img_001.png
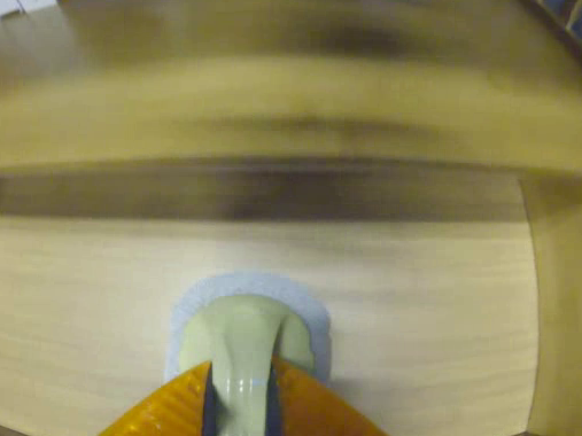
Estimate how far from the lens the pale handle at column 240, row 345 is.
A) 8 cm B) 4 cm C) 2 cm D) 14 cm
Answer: D
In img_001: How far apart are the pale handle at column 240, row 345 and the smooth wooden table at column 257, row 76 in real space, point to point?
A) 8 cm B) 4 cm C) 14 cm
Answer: C
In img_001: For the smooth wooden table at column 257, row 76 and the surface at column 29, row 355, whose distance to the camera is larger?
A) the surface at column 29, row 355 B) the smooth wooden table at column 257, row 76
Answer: A
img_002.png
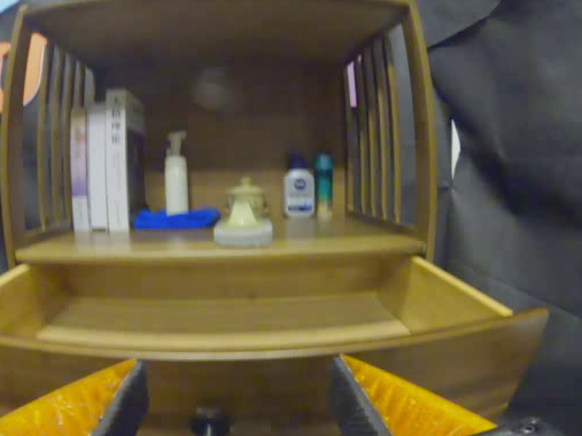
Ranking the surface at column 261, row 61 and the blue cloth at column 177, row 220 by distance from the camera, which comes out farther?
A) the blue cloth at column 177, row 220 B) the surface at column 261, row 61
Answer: B
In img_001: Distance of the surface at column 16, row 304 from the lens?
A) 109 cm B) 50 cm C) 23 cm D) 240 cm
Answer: C
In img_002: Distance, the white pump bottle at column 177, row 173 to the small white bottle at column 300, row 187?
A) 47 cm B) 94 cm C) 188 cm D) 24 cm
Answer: D
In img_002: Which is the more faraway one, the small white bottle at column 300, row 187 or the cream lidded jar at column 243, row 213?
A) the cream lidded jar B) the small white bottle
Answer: B
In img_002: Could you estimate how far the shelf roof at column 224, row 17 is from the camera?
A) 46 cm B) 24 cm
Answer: A
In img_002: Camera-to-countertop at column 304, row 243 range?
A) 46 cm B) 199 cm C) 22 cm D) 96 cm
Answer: A
